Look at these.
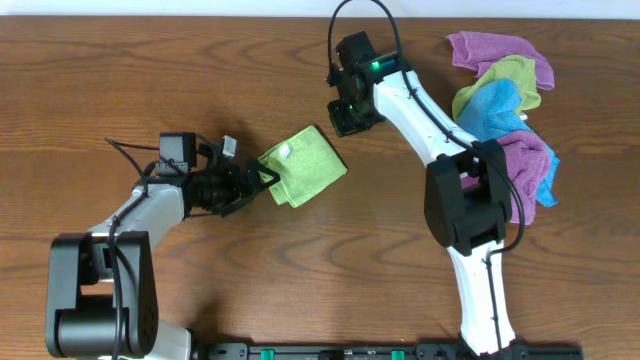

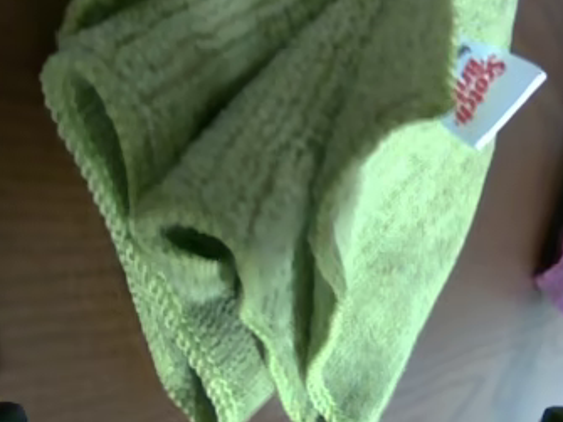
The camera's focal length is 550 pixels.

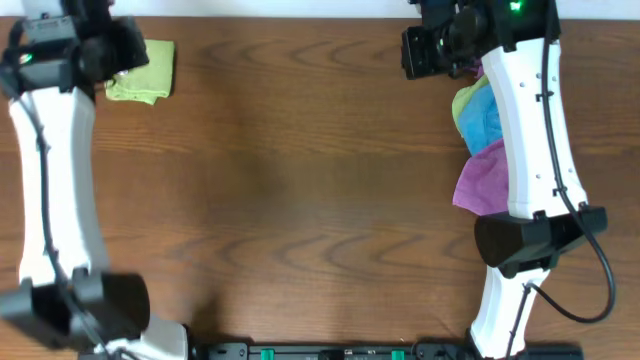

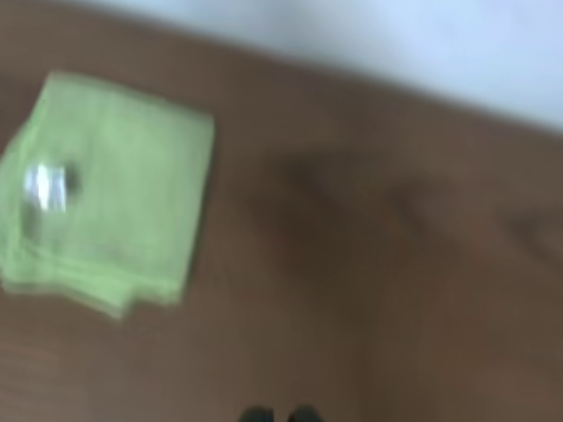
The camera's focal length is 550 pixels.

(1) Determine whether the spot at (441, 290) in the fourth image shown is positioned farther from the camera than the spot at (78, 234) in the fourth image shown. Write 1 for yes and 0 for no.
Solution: 1
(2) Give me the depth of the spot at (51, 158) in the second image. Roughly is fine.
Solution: Around 106 millimetres
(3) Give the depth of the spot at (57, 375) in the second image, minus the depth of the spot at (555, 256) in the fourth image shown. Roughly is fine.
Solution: -354 millimetres
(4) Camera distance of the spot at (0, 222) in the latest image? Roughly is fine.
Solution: Around 364 millimetres
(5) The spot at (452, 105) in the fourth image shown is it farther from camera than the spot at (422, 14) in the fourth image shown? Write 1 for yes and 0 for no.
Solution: 1
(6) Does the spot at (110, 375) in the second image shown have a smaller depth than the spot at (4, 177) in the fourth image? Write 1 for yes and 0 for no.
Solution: 1
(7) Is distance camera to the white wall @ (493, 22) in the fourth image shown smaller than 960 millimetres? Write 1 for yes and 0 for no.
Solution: 1
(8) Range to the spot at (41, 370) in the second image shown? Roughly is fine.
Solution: Around 112 millimetres
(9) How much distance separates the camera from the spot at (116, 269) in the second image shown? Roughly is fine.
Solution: Around 123 millimetres
